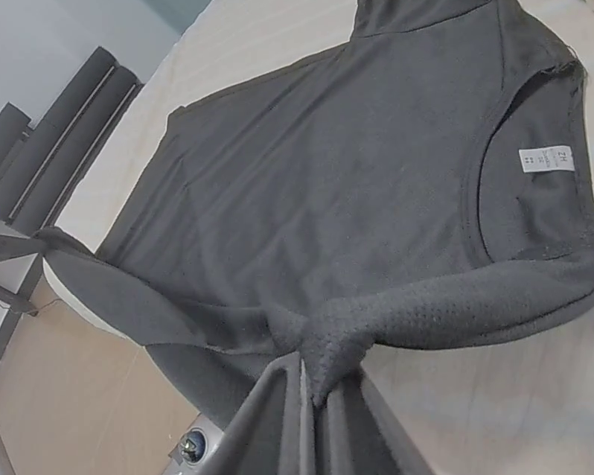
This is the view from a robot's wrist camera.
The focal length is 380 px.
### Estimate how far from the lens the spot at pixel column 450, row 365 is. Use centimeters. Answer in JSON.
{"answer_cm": 20.1}

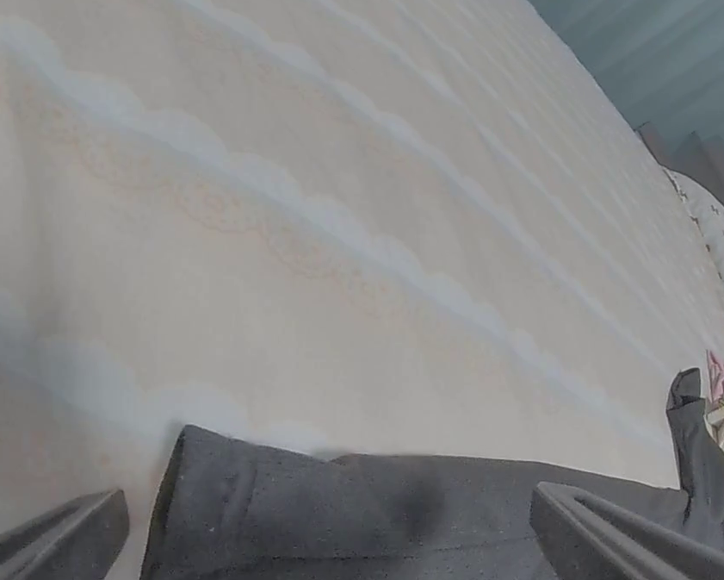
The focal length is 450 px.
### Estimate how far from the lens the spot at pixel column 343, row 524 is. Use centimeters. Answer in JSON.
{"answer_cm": 10.3}

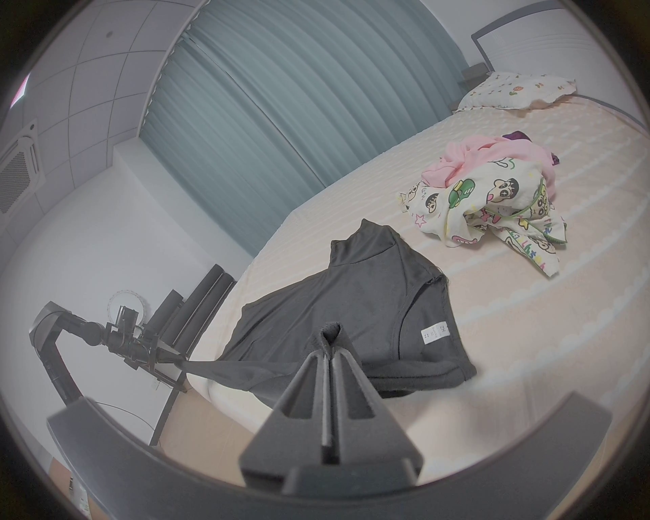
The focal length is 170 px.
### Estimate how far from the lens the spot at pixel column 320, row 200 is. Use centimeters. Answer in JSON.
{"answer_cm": 112.0}

